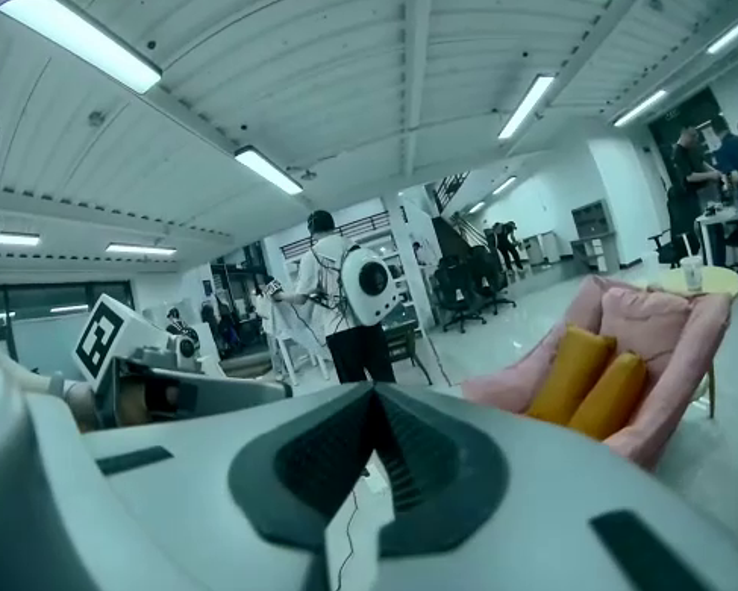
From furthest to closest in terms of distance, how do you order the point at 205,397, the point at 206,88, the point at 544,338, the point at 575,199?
the point at 575,199, the point at 206,88, the point at 544,338, the point at 205,397

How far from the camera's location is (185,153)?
1.672m

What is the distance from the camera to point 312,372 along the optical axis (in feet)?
11.369

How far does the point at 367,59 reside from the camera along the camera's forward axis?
4.294ft

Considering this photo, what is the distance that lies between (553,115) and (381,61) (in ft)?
10.087

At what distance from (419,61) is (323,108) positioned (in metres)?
0.987

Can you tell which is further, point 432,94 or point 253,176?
point 253,176

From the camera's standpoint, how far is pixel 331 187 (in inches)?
137.34

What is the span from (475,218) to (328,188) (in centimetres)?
317.1

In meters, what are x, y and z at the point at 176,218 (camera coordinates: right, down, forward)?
(-2.914, -1.084, 2.763)

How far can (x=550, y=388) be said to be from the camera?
64.2cm

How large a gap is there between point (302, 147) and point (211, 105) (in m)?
1.171

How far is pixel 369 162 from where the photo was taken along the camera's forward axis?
9.992ft

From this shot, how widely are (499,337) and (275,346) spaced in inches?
126.79

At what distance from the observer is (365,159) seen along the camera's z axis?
9.693 ft

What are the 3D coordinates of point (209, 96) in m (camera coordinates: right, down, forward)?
(-1.252, -1.492, 1.175)

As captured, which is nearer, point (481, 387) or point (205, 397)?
point (205, 397)

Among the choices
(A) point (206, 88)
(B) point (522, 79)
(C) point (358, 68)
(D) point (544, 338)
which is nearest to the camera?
(D) point (544, 338)

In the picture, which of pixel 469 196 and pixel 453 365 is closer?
pixel 453 365

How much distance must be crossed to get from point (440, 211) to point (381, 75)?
3401 mm

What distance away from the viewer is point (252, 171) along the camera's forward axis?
244.1 centimetres

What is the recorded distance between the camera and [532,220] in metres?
4.208

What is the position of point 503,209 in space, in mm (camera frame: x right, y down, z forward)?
(2990, -1857, 4381)
